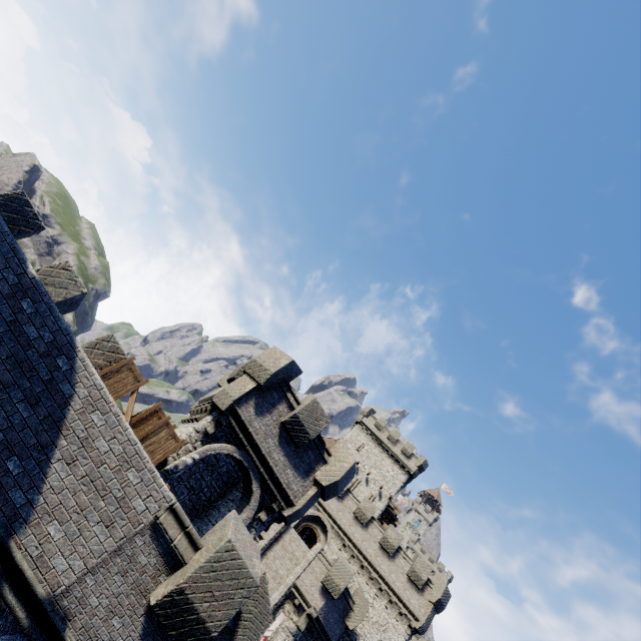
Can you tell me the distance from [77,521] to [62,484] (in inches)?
31.9

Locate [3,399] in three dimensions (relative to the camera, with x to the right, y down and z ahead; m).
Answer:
(-6.44, 1.60, 6.51)

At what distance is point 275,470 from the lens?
12922mm

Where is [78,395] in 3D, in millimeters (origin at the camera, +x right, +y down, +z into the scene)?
(-5380, 1660, 7129)

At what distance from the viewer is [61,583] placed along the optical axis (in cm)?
619

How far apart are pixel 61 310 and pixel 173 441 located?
20.7ft

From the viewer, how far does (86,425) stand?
23.1 ft

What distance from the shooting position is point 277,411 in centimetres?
1365

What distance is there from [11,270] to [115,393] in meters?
4.99

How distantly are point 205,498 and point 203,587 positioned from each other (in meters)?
9.45

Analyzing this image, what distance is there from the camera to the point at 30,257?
69.8 m

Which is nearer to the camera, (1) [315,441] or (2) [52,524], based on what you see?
(2) [52,524]

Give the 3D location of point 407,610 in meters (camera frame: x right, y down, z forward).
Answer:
(6.76, 22.62, 25.00)

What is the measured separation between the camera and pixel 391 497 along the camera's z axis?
4138cm

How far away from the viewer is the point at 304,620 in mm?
20594

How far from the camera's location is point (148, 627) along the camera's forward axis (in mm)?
6699

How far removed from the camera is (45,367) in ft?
22.9

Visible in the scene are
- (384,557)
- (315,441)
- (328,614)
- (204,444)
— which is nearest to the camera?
(204,444)

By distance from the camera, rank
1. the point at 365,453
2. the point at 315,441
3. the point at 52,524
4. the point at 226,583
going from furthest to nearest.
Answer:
the point at 365,453
the point at 315,441
the point at 226,583
the point at 52,524

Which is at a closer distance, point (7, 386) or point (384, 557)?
point (7, 386)

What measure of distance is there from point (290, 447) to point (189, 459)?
3.97 meters

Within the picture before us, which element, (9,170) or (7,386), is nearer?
(7,386)

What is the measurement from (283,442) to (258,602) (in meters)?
5.14
